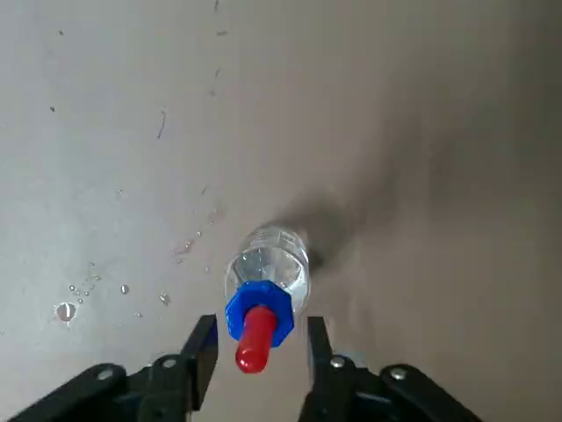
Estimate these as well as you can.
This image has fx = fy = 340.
From the camera, how far is the dropper bottle at (x=265, y=273) (millimeters)? Roughly is fine. Number only. -> 198
Could you work out the distance between the surface at (x=137, y=205) and the surface at (x=547, y=159) (millimeters)? Roughly is fine. Number only. -> 320
Find the depth of the surface at (x=151, y=89). (Unit: millimeters) Roughly is fine. Number only. -> 255
camera to the surface at (x=208, y=283) distance pls
(Unit: millimeters) Roughly is fine. Number only. -> 282
how far away is the surface at (x=547, y=159) from the camera in this shot
(Unit: millimeters) Roughly is fine. Number only. -> 257
What's the camera's distance to the surface at (x=541, y=280) (millimeters)? Roughly is fine. Number only. -> 275
Tell me how far into the scene the surface at (x=72, y=309) sits, measured from the camera. (Unit: millimeters) Roughly is fine. Number only. -> 289
